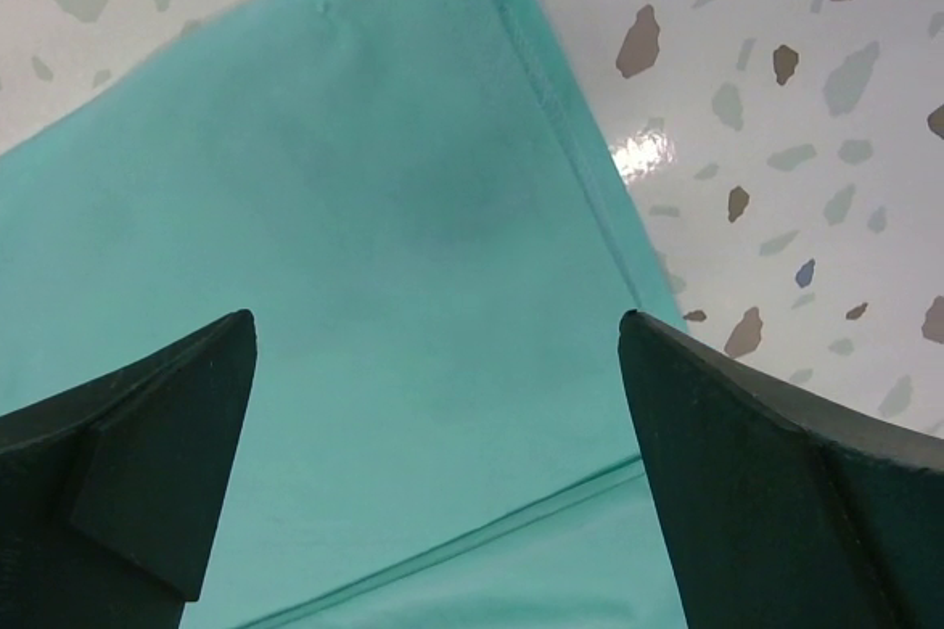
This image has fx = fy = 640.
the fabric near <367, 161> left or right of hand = left
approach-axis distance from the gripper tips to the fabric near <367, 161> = 83 millimetres
